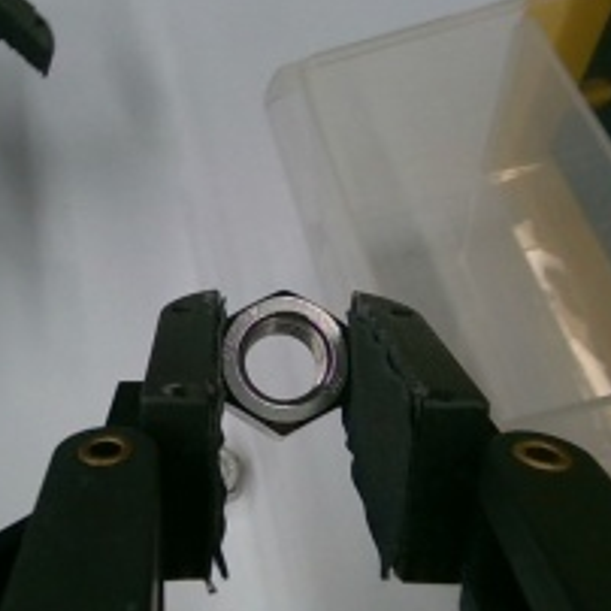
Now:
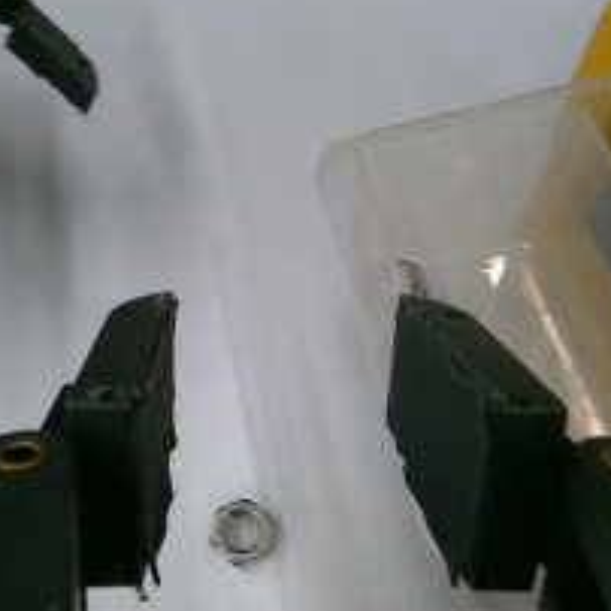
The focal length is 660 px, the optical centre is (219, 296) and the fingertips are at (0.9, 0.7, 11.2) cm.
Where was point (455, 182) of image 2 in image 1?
[411, 109]
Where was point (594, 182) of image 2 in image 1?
[552, 107]
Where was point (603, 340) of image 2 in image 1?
[570, 267]
